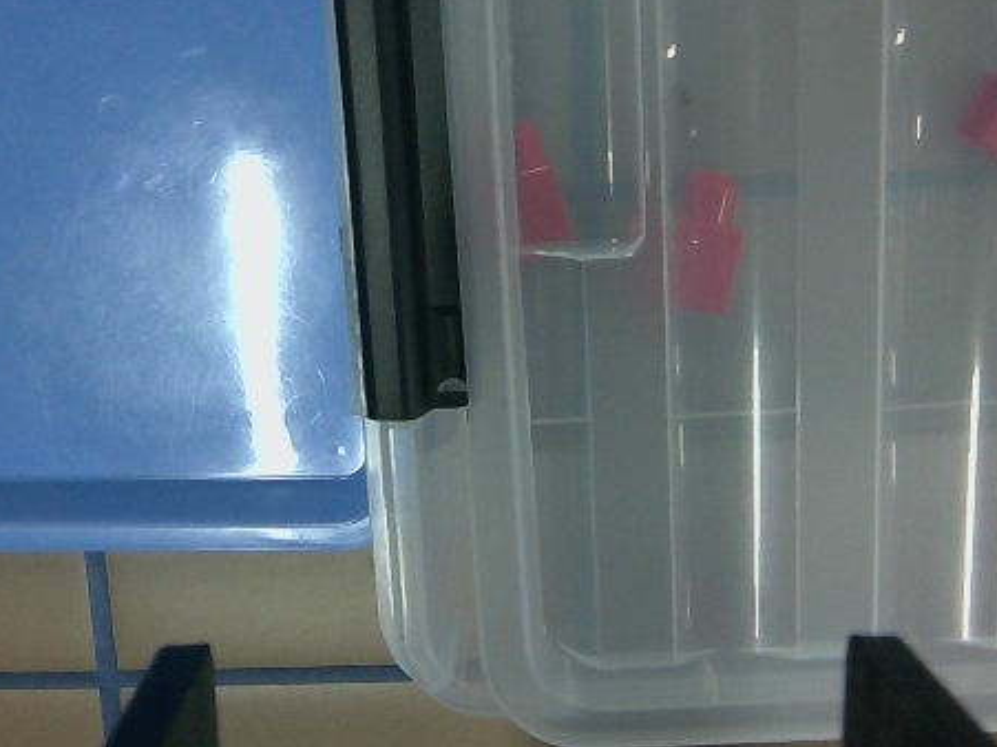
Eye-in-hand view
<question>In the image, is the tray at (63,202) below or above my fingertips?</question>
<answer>Above.</answer>
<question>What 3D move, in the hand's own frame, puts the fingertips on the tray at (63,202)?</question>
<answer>18.4 cm to the left, 6.4 cm up and 30.2 cm forward.</answer>
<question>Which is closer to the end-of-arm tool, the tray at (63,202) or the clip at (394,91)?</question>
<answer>The clip.</answer>
